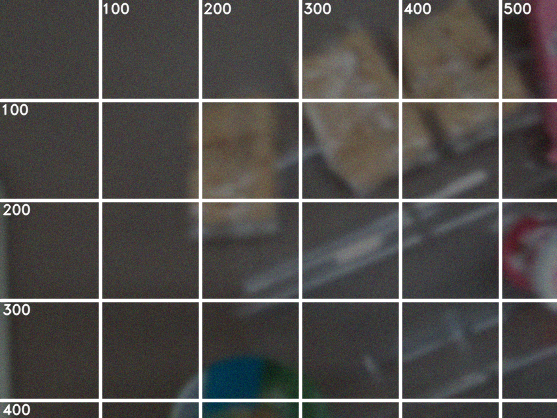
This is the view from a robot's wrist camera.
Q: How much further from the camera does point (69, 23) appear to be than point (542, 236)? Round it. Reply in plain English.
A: Relative to point (542, 236), point (69, 23) is further back by 5 inches.
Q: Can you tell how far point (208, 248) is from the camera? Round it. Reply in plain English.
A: Point (208, 248) lies at roughly 21 inches from the camera.
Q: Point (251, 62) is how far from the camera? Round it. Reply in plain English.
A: Measured from the camera, point (251, 62) is 20 inches away.
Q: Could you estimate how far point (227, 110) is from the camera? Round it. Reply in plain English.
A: The estimated depth of point (227, 110) from the camera is 19 inches.
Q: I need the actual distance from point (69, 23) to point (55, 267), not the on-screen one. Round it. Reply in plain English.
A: The estimated distance from point (55, 267) to point (69, 23) is 8 inches.
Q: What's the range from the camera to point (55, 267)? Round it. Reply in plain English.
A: The z-distance from the camera to point (55, 267) is 21 inches.
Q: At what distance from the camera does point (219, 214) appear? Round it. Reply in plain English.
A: From the lens, point (219, 214) is about 18 inches away.
